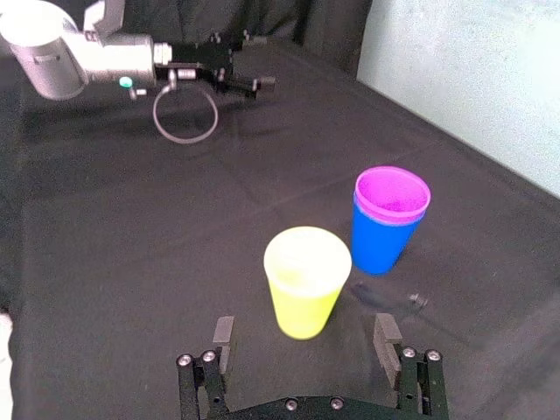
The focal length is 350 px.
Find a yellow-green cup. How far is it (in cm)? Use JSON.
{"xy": [308, 262], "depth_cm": 26.4}
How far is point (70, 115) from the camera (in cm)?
56.4
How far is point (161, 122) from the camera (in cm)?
55.4
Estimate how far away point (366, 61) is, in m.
1.049
